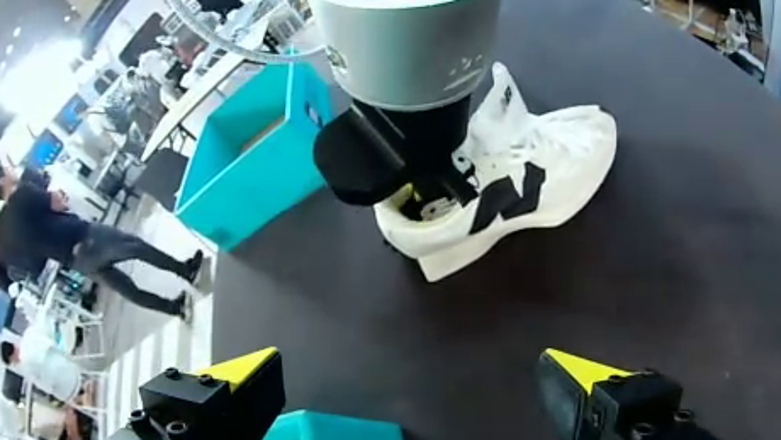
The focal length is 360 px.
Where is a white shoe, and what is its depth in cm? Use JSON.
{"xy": [539, 167], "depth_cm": 34.0}
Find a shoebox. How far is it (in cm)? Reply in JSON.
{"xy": [252, 169], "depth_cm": 53.8}
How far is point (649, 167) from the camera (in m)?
0.348
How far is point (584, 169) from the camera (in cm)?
34.2
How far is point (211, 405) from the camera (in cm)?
6.3
